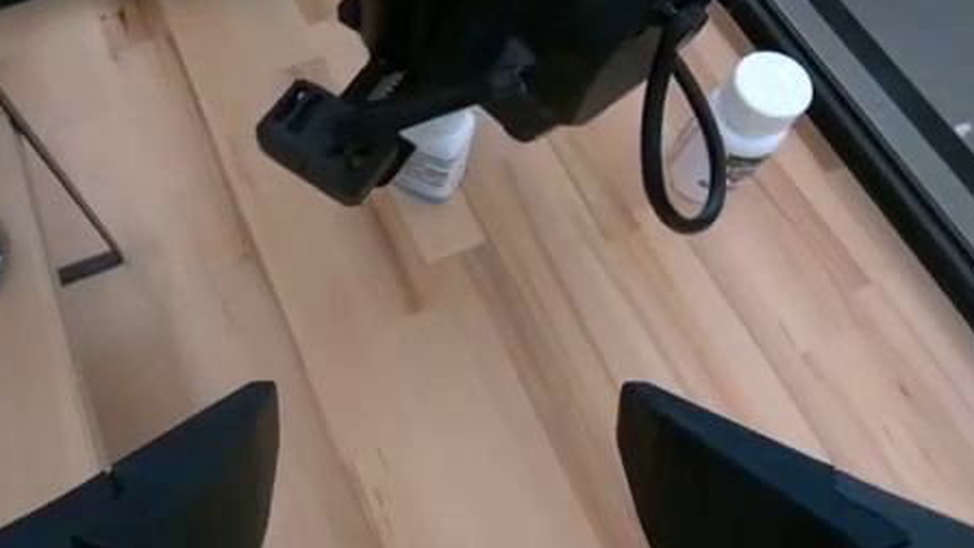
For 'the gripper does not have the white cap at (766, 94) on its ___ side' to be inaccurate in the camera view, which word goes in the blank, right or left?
right

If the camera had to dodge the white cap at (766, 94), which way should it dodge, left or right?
left

